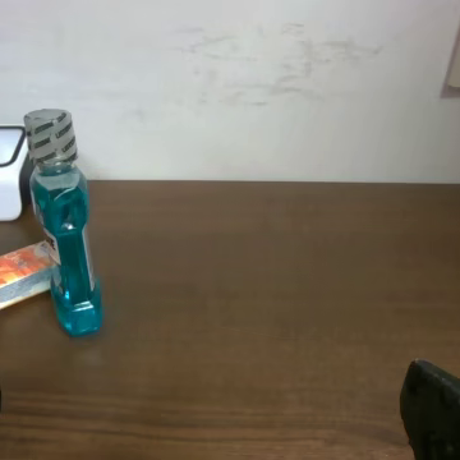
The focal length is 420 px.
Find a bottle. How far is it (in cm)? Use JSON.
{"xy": [58, 183], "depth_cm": 27.9}
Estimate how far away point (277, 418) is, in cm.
27.5
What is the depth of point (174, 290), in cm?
39.5
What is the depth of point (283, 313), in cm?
36.6
